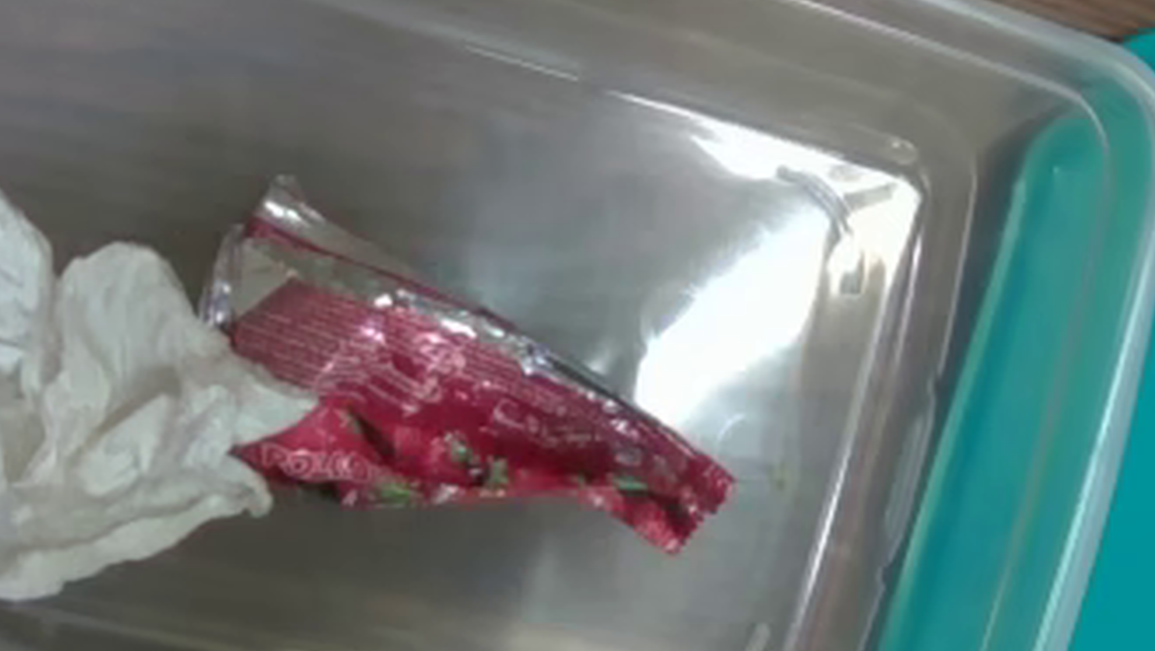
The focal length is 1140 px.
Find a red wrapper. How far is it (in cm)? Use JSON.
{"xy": [460, 418], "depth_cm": 26.0}
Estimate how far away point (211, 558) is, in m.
0.290
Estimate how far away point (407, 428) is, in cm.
25.8
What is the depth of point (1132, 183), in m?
0.202
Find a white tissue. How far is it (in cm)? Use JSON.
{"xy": [85, 397], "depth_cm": 23.9}
